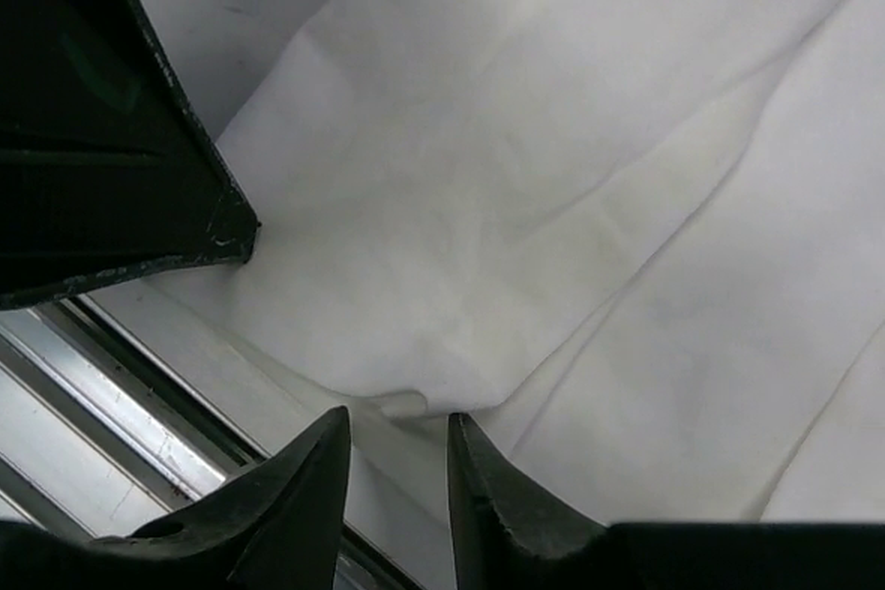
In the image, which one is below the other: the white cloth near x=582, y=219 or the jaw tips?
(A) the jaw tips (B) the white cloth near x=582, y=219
A

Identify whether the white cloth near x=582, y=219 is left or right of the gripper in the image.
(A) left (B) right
B

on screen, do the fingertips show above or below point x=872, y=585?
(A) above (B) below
A

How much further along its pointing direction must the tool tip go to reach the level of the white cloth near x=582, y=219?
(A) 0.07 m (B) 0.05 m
B

